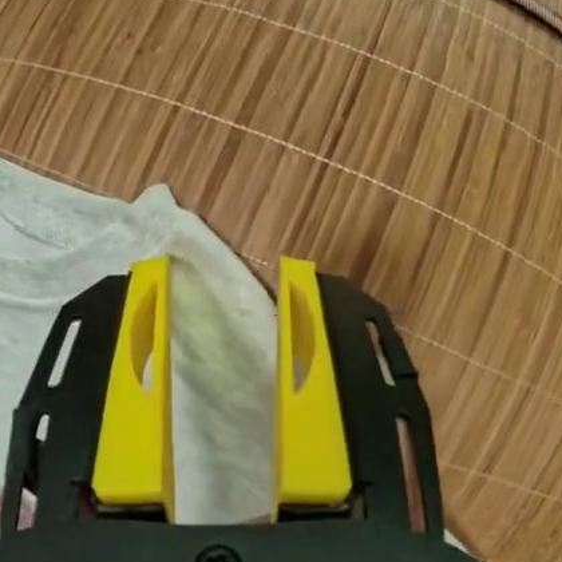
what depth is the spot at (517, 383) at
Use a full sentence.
Relative to the camera, the spot at (517, 383) sits at a depth of 186 mm.
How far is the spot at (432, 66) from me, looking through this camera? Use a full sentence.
The camera sees the spot at (432, 66) at a depth of 186 mm.
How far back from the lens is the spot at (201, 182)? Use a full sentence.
The spot at (201, 182) lies at roughly 182 mm from the camera.
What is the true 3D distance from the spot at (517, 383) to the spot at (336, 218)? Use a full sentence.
The segment joining the spot at (517, 383) and the spot at (336, 218) has a length of 137 mm.
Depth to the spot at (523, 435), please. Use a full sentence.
The picture puts the spot at (523, 435) at a depth of 185 mm.
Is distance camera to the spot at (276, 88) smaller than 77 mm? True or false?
false
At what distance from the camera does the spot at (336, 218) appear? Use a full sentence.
The distance from the camera to the spot at (336, 218) comes out to 184 mm.
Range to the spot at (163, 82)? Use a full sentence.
From the viewpoint of this photo, the spot at (163, 82) is 185 mm away.
